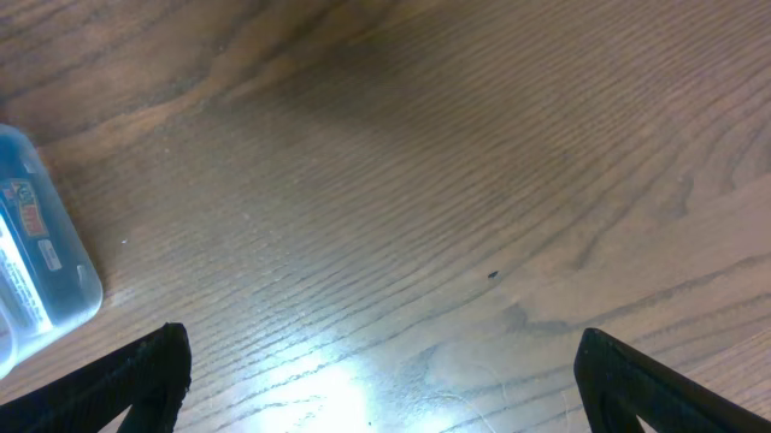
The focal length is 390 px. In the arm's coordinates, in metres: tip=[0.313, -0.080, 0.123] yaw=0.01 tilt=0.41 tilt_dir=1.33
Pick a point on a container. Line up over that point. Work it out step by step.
Container: at (49, 278)
Spot straight below the gripper: (358, 267)
Error right in the picture ≈ -0.150 m
Error up in the picture ≈ 0.001 m
Picture right, in the arm's axes = (cos(yaw), sin(yaw)) = (cos(0.01), sin(0.01)) = (1.000, 0.010)
Picture up, in the arm's axes = (-sin(yaw), cos(yaw)) = (-0.010, 1.000)
Move = error right · picture right + error up · picture up = -0.150 · (1.000, 0.010) + 0.001 · (-0.010, 1.000) = (-0.150, -0.001) m
Goal = tip + move = (0.313, -0.080) + (-0.150, -0.001) = (0.163, -0.081) m
Length of the move = √((-0.150)² + (-0.001)²) = 0.150 m
Already lined up (within 0.02 m)? 0.150 ≥ 0.02, so no
